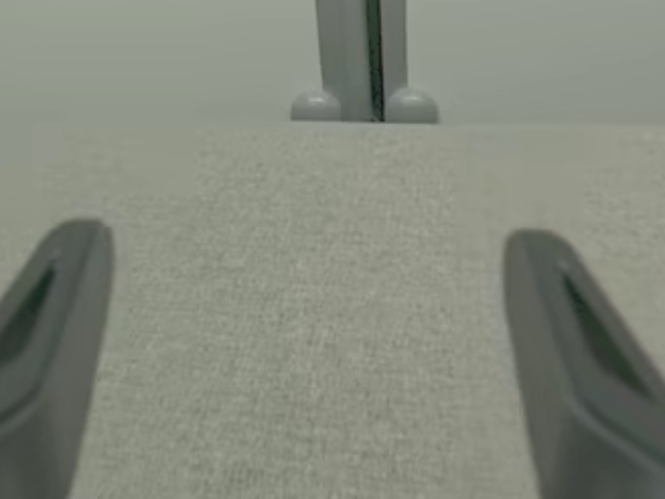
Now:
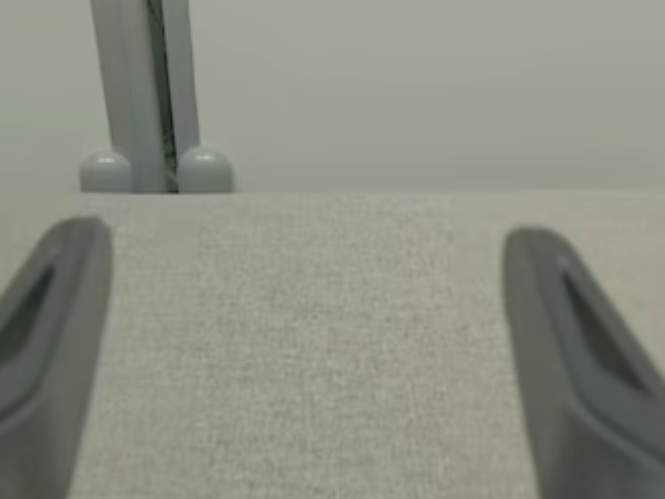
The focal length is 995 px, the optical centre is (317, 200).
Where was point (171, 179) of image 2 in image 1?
[378, 115]
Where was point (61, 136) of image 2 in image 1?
[275, 71]
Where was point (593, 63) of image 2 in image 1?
out of view
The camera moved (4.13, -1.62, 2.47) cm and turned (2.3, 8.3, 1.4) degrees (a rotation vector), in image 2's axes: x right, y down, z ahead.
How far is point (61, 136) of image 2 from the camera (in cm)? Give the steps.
Match in image 1: (275, 71)
Lens distortion: small
With the camera's turn undone = (275, 71) rotated by (-2.3, -8.3, -1.4) degrees = (126, 112)
Parallax in x = 126 - 61 = 65 px
Pixels from centre = 126 - 317 = -191 px
Depth = (focal length · move right - pixels from centre · move ahead) / parallax = (995 · 4.13 - (-191) · 2.47) / 65 = (4109.35 - (-471.77)) / 65 = 4581.12 / 65 = 70.5 cm
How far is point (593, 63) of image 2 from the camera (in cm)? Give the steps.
Match in image 1: out of view, so can't triangulate
Depth by eye ≈ 66.2 cm
